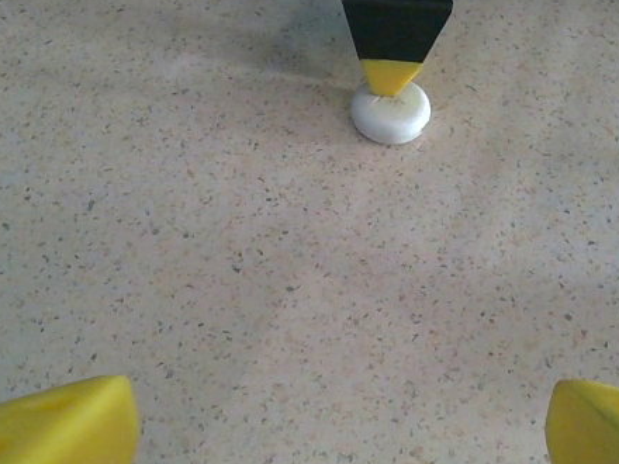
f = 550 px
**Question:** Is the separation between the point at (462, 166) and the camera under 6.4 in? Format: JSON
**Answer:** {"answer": false}

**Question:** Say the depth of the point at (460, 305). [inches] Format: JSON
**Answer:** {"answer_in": 11.2}

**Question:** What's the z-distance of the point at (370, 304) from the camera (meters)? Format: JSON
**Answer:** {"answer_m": 0.285}

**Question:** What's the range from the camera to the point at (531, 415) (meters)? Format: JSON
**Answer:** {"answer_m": 0.254}

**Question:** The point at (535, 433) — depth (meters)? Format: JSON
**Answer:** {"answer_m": 0.249}

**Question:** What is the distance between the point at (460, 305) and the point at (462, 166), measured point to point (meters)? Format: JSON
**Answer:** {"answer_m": 0.093}

